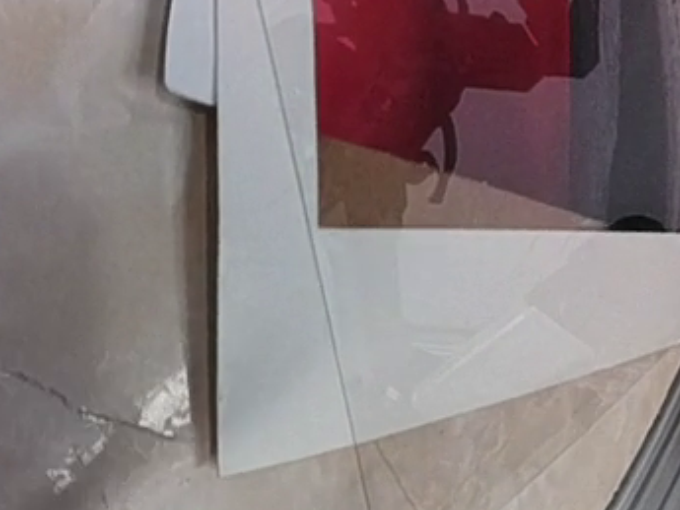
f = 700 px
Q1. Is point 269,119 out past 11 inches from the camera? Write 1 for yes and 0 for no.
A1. 0

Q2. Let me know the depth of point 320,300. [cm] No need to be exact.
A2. Its depth is about 15 centimetres.

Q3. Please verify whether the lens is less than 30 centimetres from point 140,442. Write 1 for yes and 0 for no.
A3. 1

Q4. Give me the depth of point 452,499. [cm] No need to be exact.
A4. Point 452,499 sits about 19 centimetres away.

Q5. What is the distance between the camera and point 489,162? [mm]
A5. It's roughly 195 millimetres from the lens.

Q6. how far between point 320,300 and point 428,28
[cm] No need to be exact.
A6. About 8 centimetres apart.

